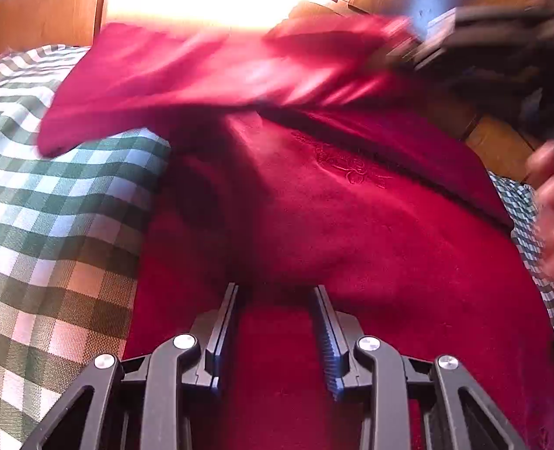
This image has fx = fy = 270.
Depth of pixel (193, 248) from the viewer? 5.2 inches.
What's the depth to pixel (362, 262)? 5.9 inches.
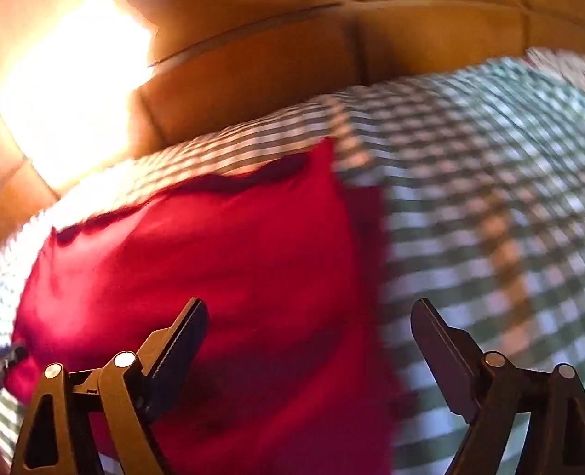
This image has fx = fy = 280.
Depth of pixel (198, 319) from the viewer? 4.4 inches.
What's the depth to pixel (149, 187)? 13.5 inches.
